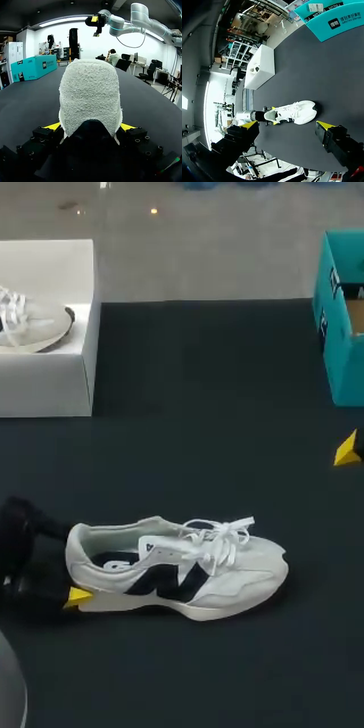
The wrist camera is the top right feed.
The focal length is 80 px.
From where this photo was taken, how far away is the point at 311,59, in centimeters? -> The range from the camera to the point at 311,59 is 36.4cm.
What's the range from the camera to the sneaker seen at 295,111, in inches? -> The camera sees the sneaker seen at 295,111 at a depth of 12.3in.
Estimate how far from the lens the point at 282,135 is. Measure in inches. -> From where the picture was taken, the point at 282,135 is about 18.3in away.
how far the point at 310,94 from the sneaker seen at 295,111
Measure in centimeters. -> As the crow flies, the point at 310,94 to the sneaker seen at 295,111 is 11.8cm.
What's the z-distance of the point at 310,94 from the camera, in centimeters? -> The point at 310,94 sits 34.9cm from the camera.
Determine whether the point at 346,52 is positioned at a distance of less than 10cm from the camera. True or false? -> False.
